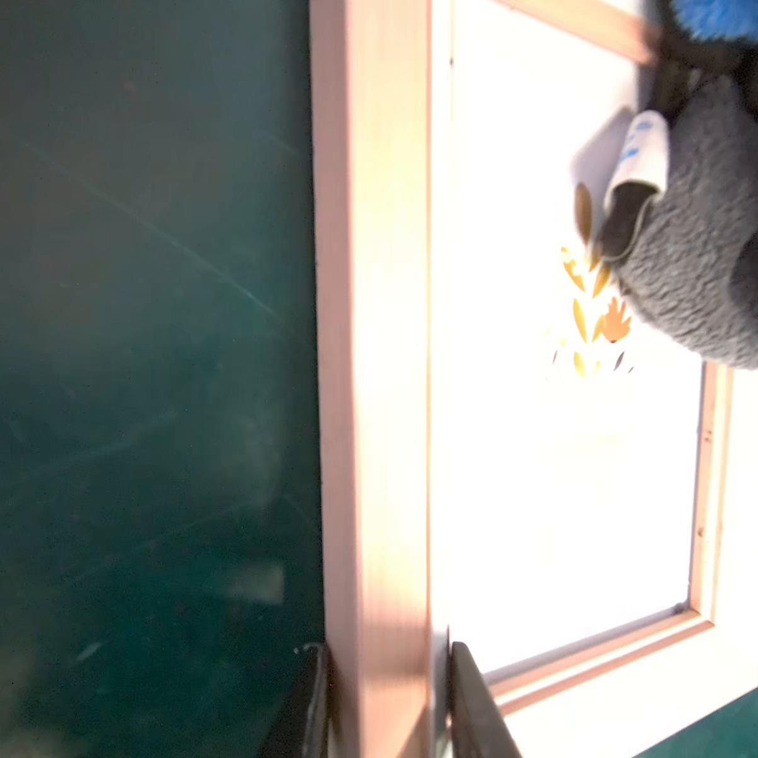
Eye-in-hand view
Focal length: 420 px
Prompt: Before I do anything, I need to know how wide the white tag near column 639, row 147 is.
Response: 0.011 metres

Prompt: What's the z-distance of the grey underside near column 719, row 261 from the camera?
(a) 0.099 metres (b) 0.158 metres (c) 0.062 metres
Response: a

